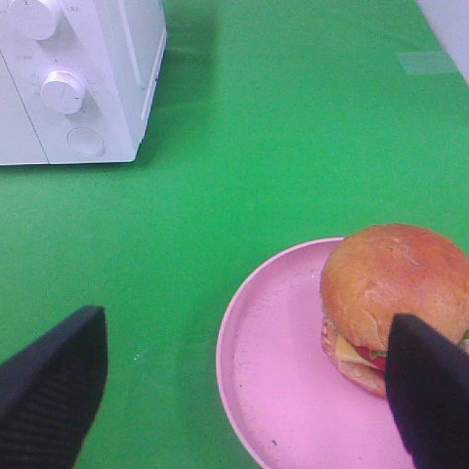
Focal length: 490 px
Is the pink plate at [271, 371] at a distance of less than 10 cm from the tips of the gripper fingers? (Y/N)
N

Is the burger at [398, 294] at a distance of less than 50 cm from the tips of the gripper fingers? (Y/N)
Y

